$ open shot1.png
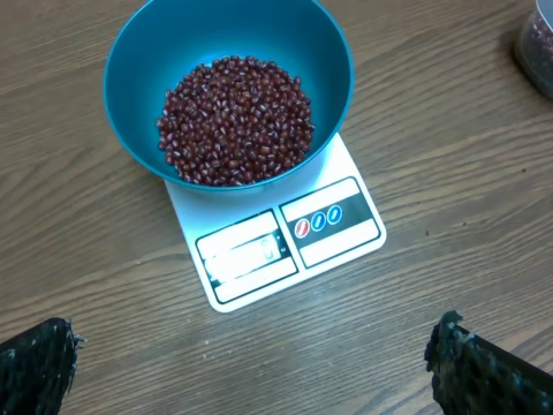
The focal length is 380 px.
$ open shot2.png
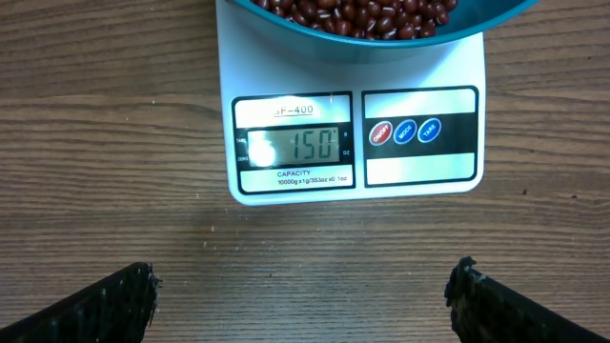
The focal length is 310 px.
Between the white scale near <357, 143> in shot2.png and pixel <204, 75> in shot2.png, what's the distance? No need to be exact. 10cm.
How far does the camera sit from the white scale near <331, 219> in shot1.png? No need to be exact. 31cm.
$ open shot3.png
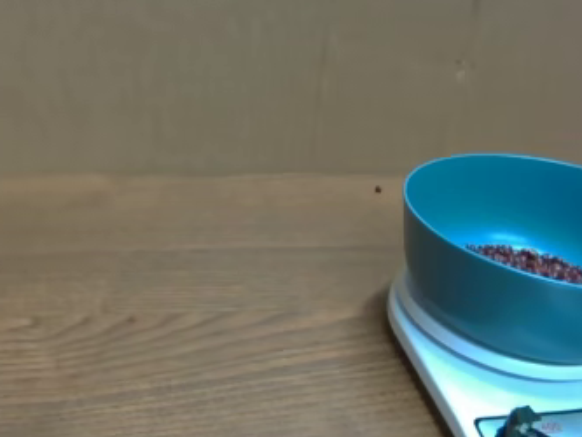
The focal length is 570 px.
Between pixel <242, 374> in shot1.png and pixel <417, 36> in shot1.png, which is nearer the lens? Pixel <242, 374> in shot1.png.
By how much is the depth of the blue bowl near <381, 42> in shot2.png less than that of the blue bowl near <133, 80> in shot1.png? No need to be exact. 18cm.
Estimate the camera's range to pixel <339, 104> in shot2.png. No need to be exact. 18cm.
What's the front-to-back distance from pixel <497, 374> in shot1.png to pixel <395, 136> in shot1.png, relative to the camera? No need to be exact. 28cm.
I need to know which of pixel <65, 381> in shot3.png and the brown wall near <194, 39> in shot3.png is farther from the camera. The brown wall near <194, 39> in shot3.png.
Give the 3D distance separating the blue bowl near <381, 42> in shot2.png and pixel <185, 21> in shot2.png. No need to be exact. 15cm.
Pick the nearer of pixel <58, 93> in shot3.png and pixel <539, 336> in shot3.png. Pixel <539, 336> in shot3.png.
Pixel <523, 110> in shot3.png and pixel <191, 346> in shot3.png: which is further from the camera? Pixel <523, 110> in shot3.png.
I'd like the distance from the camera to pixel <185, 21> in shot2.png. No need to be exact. 19cm.
